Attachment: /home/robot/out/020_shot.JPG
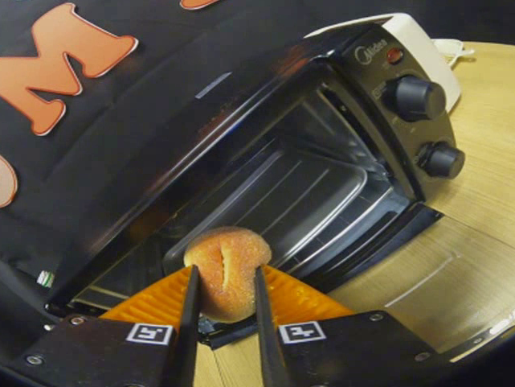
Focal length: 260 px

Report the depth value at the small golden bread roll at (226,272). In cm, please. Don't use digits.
Fourteen centimetres
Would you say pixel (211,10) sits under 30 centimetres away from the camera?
No
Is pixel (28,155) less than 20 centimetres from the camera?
No
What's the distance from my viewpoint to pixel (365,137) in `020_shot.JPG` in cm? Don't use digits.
Sixteen centimetres
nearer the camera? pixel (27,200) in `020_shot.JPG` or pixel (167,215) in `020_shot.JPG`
Pixel (167,215) in `020_shot.JPG`
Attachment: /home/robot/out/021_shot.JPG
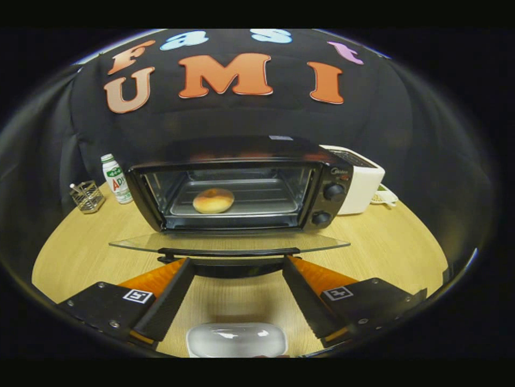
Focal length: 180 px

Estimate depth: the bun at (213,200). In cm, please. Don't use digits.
Thirty-one centimetres
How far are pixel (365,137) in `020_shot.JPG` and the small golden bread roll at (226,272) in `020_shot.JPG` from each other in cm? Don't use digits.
Thirteen centimetres
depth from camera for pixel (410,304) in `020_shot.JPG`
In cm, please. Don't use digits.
Sixteen centimetres
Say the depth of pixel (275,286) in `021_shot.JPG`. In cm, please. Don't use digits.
Twenty-four centimetres
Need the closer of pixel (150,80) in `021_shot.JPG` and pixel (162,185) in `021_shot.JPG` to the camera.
Pixel (162,185) in `021_shot.JPG`
